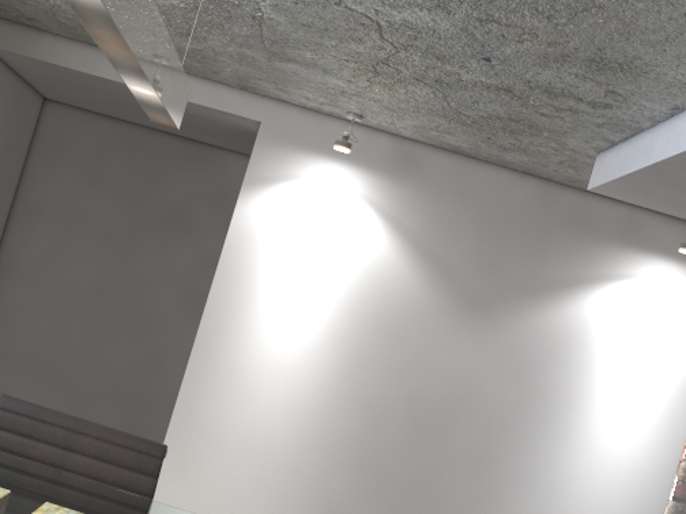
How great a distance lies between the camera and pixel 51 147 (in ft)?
21.8

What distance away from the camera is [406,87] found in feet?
14.3

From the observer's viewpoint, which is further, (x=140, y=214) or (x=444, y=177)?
(x=140, y=214)

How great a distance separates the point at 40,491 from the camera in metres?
2.69

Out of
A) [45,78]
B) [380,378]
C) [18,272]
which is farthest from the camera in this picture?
[18,272]

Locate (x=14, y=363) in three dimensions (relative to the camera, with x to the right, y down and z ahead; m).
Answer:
(-1.83, 0.60, 6.60)

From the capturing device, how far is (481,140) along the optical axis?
4931mm

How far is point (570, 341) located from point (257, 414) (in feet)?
4.61

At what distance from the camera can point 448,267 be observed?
5.36 meters

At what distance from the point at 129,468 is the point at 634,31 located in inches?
65.4

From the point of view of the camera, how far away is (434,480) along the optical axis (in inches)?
209

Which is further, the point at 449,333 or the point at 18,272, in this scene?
the point at 18,272

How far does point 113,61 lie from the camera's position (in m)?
2.30

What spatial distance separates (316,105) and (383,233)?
64 cm

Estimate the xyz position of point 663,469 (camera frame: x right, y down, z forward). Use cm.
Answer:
(139, 93, 536)

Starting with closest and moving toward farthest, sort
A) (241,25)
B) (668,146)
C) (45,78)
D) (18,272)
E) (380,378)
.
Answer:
(668,146)
(241,25)
(380,378)
(45,78)
(18,272)

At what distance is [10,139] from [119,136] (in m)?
0.68

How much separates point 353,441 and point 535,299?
1012mm

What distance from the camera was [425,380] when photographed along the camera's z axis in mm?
5332

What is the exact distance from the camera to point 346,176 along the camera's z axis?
211 inches

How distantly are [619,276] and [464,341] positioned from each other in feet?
2.41

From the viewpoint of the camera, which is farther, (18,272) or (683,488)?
(18,272)

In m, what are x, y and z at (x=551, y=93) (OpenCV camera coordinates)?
(0.64, -0.51, 3.82)
